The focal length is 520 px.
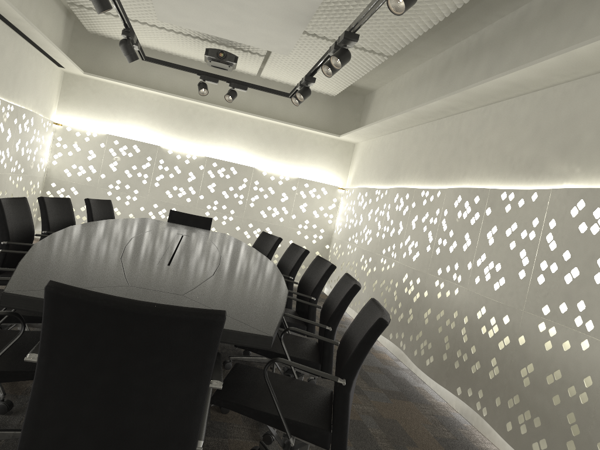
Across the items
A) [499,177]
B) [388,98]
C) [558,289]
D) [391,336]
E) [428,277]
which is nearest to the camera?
[558,289]

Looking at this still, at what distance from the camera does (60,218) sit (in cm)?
356

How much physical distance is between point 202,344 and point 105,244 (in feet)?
4.98

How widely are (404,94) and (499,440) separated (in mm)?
3646

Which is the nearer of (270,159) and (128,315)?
(128,315)

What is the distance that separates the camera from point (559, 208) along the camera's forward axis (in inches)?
102

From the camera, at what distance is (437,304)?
3651mm

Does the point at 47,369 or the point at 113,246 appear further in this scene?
the point at 113,246

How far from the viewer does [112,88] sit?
6328mm

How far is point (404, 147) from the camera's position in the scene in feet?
16.8

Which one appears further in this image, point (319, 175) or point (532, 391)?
point (319, 175)

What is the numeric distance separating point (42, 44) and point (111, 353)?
4.64m

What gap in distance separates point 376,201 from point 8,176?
12.0 feet

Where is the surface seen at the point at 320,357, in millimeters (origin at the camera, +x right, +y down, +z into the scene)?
(98, 643, 2527)

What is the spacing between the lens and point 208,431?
2260mm

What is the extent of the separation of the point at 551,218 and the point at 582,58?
2.56ft

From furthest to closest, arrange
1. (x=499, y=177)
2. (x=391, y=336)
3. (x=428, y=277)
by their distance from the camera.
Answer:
(x=391, y=336)
(x=428, y=277)
(x=499, y=177)

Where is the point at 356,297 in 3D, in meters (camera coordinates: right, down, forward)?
(0.59, 0.75, 5.40)

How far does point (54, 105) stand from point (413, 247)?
4.55 meters

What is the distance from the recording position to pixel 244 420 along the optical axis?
96.4 inches

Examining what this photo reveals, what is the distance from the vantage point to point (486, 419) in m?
2.85

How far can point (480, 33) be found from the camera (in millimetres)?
4011

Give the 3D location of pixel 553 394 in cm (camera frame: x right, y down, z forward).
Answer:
(116, 78, 238)
